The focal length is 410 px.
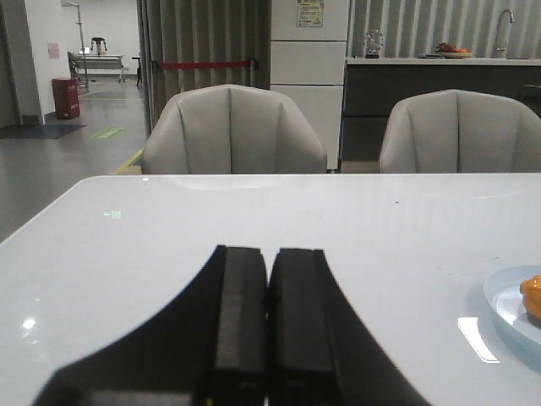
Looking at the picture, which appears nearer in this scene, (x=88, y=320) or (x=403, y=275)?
(x=88, y=320)

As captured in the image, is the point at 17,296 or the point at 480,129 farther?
the point at 480,129

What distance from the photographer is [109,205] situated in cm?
74.4

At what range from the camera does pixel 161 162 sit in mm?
1087

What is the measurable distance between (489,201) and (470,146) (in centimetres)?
39.1

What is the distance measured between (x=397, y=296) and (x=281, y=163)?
2.392ft

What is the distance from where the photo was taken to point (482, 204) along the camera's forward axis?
2.500 ft

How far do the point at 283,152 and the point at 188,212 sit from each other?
19.78 inches

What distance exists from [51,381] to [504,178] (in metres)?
1.011

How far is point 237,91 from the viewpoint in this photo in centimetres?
121.1

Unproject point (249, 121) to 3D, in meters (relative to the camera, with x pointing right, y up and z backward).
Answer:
(-0.062, 0.180, -1.189)

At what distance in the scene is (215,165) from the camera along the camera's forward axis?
1.190 metres

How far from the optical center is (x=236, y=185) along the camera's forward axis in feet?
2.814

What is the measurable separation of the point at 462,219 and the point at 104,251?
0.562 metres

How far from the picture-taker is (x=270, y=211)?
722mm

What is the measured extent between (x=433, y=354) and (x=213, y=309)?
0.365 meters

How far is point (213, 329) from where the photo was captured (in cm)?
7.9

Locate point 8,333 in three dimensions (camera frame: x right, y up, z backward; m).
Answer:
(-0.259, -0.147, -0.412)

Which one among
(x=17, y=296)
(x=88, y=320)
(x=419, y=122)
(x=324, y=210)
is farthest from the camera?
(x=419, y=122)

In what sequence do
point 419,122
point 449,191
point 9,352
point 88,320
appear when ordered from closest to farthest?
1. point 9,352
2. point 88,320
3. point 449,191
4. point 419,122

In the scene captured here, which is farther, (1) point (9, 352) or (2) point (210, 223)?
(2) point (210, 223)

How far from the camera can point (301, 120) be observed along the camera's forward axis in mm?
1168

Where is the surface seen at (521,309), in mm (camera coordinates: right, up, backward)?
(268, -135, -449)
